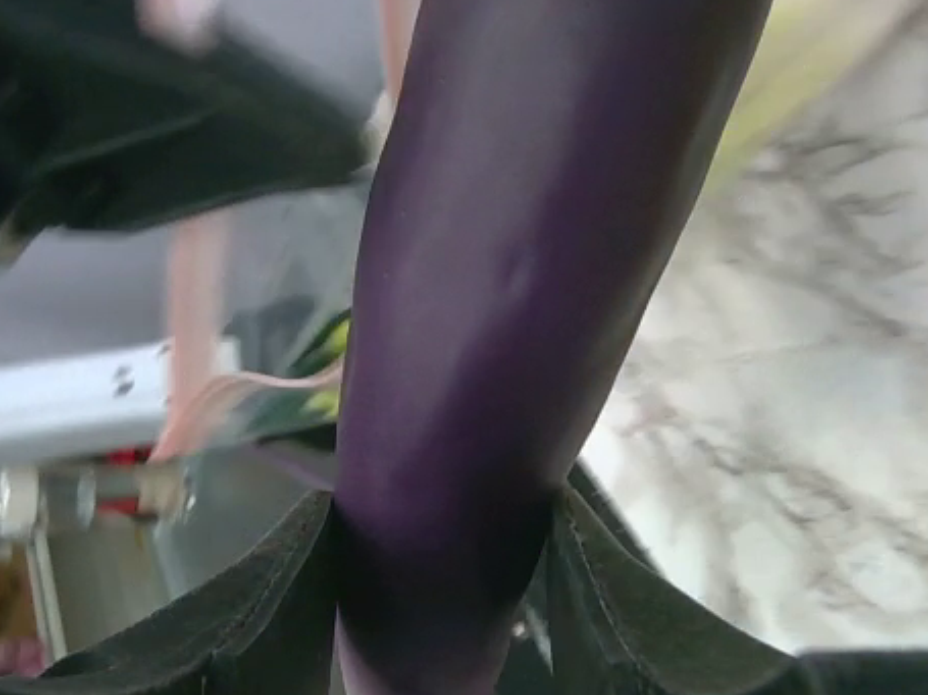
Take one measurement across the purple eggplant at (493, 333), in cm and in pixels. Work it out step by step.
True span: about 4.1 cm
Edges: (356, 286), (614, 375)
Span in pixels = sqrt((614 - 356)^2 + (375 - 286)^2) = 273 px
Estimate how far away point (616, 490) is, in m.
0.455
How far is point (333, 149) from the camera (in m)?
0.190
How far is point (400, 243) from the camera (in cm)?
11.1
